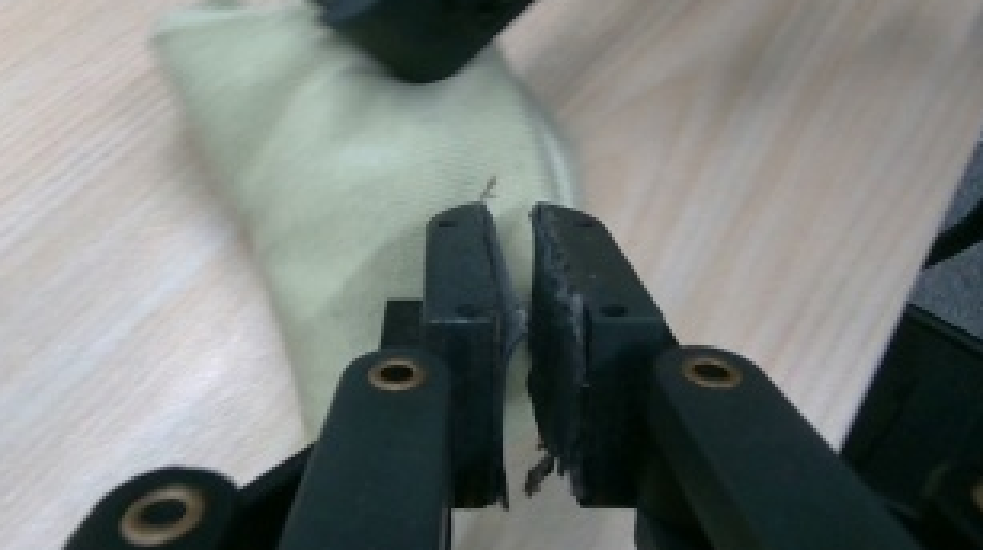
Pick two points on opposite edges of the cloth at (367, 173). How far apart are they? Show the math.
Physical span ~ 5.4 cm
Opposite edges: (245, 222), (536, 106)
Span in pixels = sqrt((536 - 245)**2 + (222 - 106)**2) = 313 px
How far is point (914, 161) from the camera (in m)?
0.160
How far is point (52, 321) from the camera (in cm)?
12.1
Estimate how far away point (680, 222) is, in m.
0.145
